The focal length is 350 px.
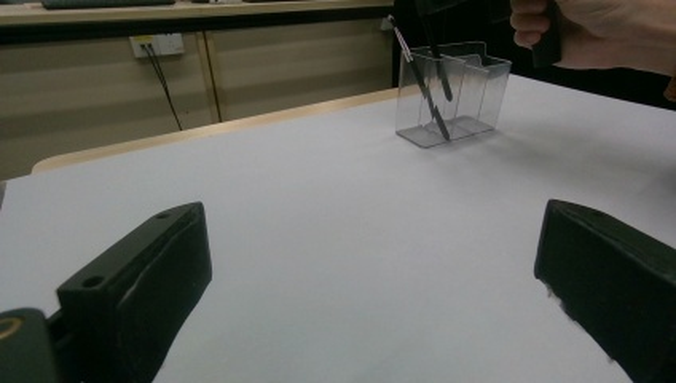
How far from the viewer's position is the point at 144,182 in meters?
0.34

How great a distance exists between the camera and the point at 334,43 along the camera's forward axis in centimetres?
166.2

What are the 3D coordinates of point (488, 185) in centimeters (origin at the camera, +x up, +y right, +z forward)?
(0.6, 14.5, 33.4)

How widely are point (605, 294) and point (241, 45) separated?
1.57 metres

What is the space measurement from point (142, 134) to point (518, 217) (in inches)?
57.20

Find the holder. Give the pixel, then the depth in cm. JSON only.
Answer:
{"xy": [455, 91], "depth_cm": 38.0}

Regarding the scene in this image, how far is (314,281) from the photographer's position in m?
0.23

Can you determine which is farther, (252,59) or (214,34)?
(252,59)

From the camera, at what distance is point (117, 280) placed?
57 millimetres

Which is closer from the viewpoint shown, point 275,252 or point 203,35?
point 275,252

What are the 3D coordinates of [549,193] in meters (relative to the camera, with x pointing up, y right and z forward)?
(-0.002, 0.196, 0.321)

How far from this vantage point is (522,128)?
0.45m

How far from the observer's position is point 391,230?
0.907ft

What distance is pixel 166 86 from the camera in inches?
53.07

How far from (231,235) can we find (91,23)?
887 millimetres

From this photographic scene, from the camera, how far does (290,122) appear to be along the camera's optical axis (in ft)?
1.55

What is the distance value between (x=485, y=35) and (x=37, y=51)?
4.732 feet

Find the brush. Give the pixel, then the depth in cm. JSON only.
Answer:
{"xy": [421, 80], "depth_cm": 37.4}

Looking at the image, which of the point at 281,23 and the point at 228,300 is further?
the point at 281,23
